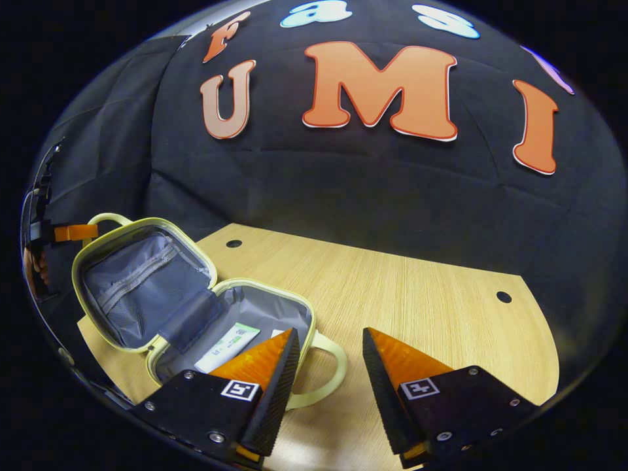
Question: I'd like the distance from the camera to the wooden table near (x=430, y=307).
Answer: It's roughly 37.9 cm from the lens.

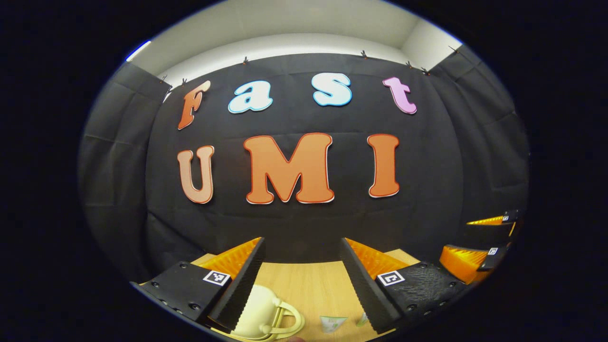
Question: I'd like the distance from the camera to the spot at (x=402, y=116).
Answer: It's roughly 63.2 cm from the lens.

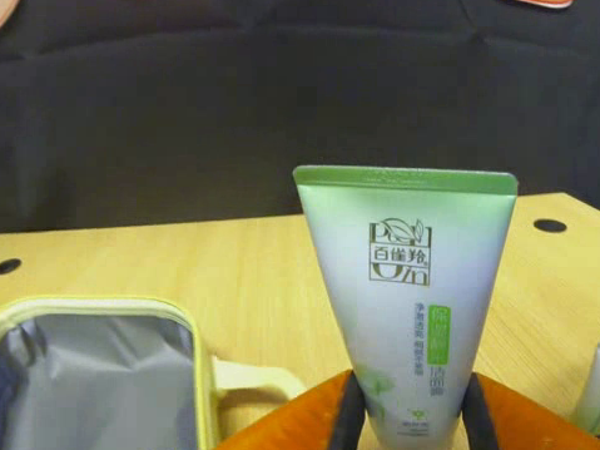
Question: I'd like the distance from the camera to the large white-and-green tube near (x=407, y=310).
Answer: It's roughly 9.0 cm from the lens.

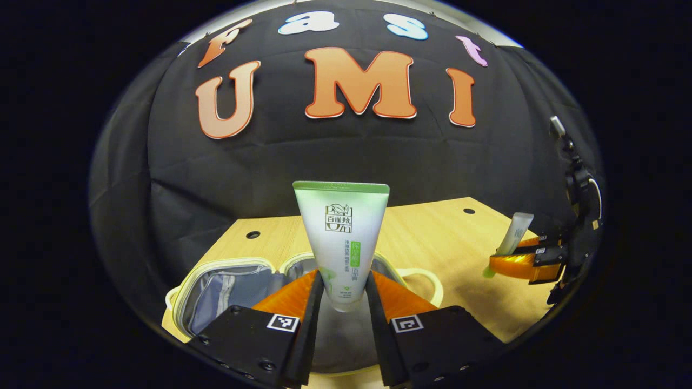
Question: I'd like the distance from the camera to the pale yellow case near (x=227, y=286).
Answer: It's roughly 27.6 cm from the lens.

